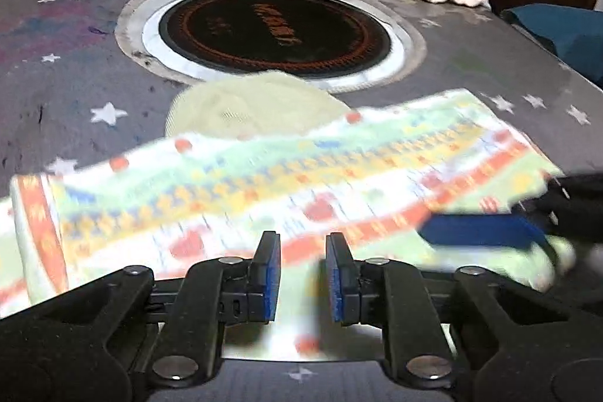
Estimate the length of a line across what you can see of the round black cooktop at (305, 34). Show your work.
Real size ~ 23.6 cm
Endpoints: (161, 24), (390, 40)
Size in pixels = sqrt((390 - 161)**2 + (40 - 24)**2) = 230 px
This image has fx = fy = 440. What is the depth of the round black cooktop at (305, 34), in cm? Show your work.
Distance = focal length * real size / size in pixels = 440 * 23.6 / 230 = 45.1 cm
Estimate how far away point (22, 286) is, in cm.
15.0
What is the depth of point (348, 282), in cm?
10.7
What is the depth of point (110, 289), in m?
0.084
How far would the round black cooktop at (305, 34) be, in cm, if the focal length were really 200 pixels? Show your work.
Distance = focal length * real size / size in pixels = 200 * 23.6 / 230 = 20.5 cm
